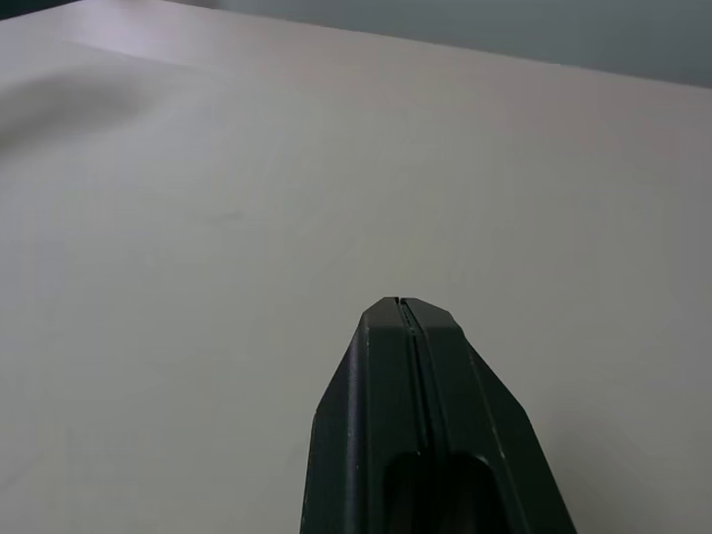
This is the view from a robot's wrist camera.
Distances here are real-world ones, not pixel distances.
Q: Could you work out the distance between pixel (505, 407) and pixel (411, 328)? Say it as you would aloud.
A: Nineteen millimetres.
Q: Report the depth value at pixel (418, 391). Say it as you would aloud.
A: Sixty-five millimetres.
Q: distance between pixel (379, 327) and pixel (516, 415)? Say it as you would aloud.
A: Twenty-four millimetres.
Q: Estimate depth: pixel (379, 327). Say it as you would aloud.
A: Seventy-five millimetres.
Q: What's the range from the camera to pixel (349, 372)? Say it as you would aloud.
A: Seventy millimetres.
